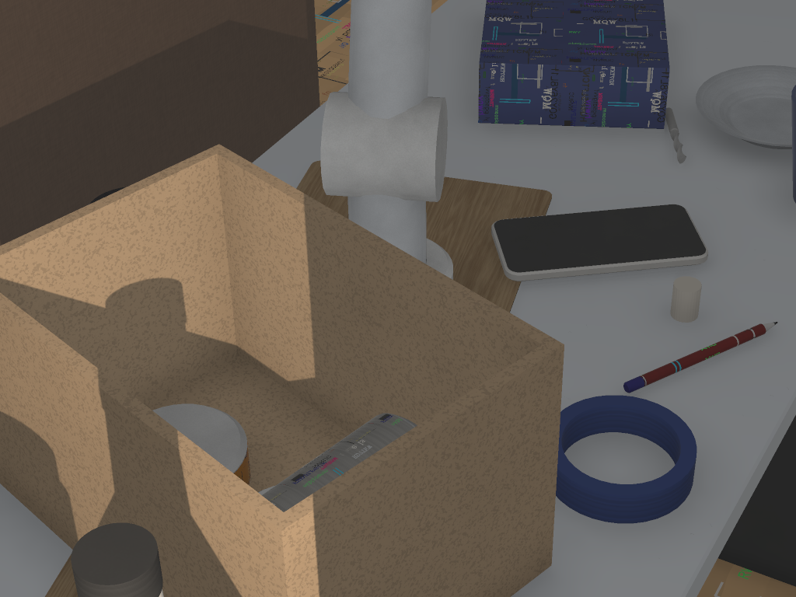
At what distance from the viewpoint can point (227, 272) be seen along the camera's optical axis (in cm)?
105.9

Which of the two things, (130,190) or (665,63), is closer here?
(130,190)

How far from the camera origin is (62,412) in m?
0.87

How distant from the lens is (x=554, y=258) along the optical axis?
1.18 m

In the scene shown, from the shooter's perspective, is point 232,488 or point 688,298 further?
point 688,298

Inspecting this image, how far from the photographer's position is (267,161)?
52.14 inches

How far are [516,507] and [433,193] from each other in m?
0.26

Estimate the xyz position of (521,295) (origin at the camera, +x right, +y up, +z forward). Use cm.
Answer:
(9.3, 0.3, 116.3)

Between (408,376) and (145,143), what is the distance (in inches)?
36.53

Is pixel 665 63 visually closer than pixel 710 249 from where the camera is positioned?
No

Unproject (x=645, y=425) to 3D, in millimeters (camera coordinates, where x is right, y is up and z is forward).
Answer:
(164, -84, 1025)

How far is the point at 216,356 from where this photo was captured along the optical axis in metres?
1.09

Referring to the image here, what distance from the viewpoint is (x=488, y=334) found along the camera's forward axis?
2.852 ft

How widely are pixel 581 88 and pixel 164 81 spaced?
630mm

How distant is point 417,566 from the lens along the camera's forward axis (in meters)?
0.83

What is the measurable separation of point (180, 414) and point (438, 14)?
68.2cm

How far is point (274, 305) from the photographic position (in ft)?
3.39
